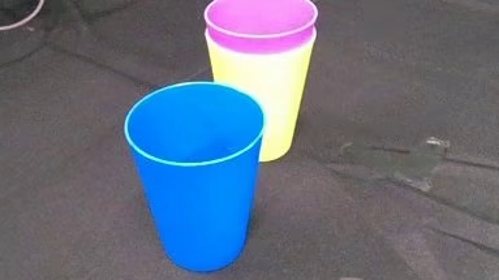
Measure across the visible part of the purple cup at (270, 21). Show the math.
Actual span ≈ 6.2 cm
Edge pixels: (205, 21), (314, 21)
Span in the image = 314 - 205 = 109 px
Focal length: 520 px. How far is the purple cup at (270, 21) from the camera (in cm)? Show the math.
Depth = focal length · actual span / span in the image = 520 · 6.2 / 109 = 29.6 cm
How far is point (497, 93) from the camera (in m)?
0.378
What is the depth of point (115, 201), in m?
0.308
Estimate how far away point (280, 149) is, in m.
0.327
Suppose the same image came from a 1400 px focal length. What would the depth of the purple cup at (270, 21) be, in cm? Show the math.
Depth = focal length · actual span / span in the image = 1400 · 6.2 / 109 = 79.6 cm
